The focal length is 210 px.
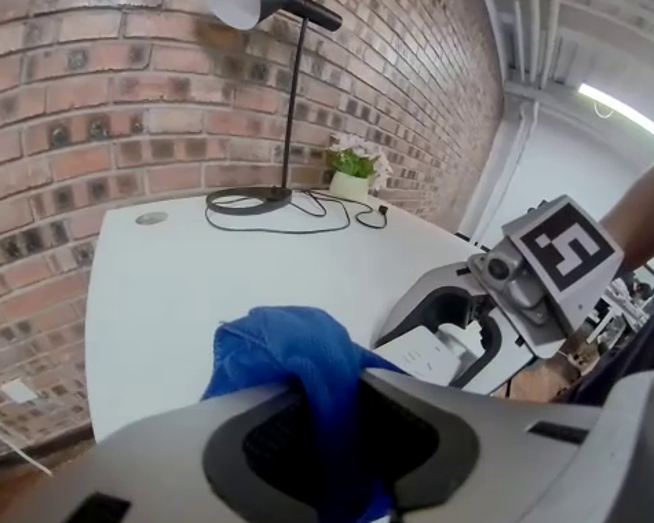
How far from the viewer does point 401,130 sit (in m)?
0.814

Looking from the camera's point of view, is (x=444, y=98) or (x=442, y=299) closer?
(x=442, y=299)

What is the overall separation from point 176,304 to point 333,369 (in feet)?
0.565

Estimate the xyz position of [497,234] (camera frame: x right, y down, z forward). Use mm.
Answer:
(2646, -435, 2663)

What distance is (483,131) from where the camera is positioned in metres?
1.769

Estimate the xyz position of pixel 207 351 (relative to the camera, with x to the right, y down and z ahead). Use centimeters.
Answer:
(-9.7, 7.2, 14.6)

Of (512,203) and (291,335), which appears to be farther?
(512,203)

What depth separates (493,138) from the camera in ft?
7.422

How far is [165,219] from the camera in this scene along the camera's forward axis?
0.309 m

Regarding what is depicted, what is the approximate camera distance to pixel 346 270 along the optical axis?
29.5 cm

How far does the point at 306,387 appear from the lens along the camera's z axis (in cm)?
8.6

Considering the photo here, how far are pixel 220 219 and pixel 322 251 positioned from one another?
0.638 ft

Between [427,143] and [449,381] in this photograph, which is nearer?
[449,381]

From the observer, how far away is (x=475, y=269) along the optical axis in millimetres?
158

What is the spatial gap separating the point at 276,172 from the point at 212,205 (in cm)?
23.0

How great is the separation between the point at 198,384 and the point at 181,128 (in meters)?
0.457

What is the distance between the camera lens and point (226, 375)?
94mm

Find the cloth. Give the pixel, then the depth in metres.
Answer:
[288, 357], 0.093 metres
